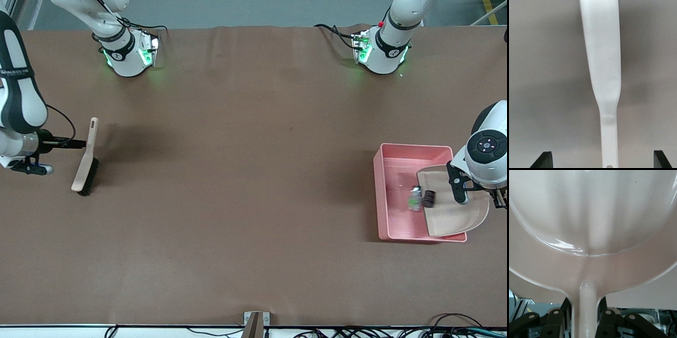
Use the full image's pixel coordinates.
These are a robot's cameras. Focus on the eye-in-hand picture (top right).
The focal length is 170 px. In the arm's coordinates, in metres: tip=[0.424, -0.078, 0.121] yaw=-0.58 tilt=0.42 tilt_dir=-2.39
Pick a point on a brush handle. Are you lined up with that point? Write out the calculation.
Brush handle: at (604, 72)
Going straight down, the gripper lands at: (612, 103)
Error right in the picture ≈ -0.010 m
Error up in the picture ≈ 0.046 m
Picture right, in the arm's axes = (cos(yaw), sin(yaw)) = (cos(-0.58), sin(-0.58)) = (0.836, -0.548)
Picture up, in the arm's axes = (-sin(yaw), cos(yaw)) = (0.548, 0.836)
Move = error right × picture right + error up × picture up = -0.010 × (0.836, -0.548) + 0.046 × (0.548, 0.836) = (0.017, 0.044) m
Goal = tip + move = (0.424, -0.078) + (0.017, 0.044) = (0.441, -0.034) m
Distance to move = √(0.017² + 0.044²) = 0.047 m
Lined up (within 0.02 m)? 0.047 ≥ 0.02, so no
